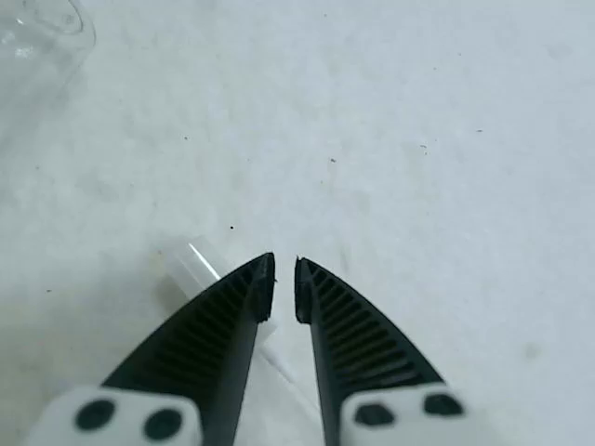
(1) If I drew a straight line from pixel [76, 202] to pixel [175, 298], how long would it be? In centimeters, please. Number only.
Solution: 4.9
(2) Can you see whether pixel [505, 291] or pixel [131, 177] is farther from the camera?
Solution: pixel [505, 291]
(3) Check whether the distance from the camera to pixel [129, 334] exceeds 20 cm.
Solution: No
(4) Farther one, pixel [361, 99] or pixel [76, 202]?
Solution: pixel [361, 99]
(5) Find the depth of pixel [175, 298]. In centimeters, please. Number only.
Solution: 14.9
